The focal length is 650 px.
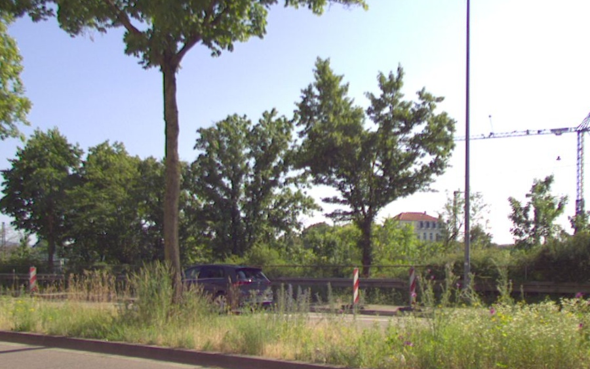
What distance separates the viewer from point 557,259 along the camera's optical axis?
62.6 feet

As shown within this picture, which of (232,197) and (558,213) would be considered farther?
(232,197)

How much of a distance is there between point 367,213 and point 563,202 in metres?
6.89

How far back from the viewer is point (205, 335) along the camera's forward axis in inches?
395

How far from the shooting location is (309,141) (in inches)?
867

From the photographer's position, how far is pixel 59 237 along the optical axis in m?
38.6

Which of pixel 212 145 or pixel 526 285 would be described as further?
pixel 212 145

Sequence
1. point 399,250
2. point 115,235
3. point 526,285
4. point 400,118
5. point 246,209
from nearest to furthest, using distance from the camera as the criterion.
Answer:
point 526,285 → point 400,118 → point 246,209 → point 399,250 → point 115,235

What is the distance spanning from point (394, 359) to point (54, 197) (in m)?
31.4

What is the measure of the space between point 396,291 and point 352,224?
348 centimetres

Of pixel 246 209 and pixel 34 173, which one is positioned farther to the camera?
pixel 34 173

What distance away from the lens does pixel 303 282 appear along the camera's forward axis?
25175mm

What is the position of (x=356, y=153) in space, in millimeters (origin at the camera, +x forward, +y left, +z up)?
(20557, -1932, 909)

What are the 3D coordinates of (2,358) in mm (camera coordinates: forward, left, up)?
(10256, 4703, -2713)

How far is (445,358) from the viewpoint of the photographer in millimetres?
7021

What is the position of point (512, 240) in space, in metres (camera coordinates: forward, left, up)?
(23.74, -7.89, -1.97)

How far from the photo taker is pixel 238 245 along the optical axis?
29.3 meters

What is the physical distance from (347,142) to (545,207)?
808 cm

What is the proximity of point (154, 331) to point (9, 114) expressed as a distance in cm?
805

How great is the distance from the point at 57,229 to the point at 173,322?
27.9m

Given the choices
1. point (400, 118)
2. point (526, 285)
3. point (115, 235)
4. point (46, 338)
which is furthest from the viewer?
point (115, 235)

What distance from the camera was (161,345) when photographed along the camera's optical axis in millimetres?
9555

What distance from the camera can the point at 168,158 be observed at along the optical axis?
11.1 metres
